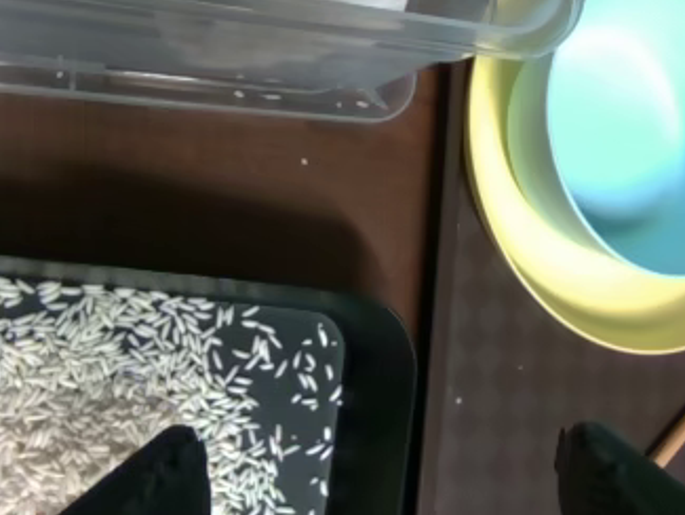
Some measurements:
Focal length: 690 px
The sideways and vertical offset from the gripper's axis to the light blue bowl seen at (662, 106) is 13.2 cm right and 2.1 cm down.
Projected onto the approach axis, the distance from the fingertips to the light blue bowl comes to 23.4 cm.
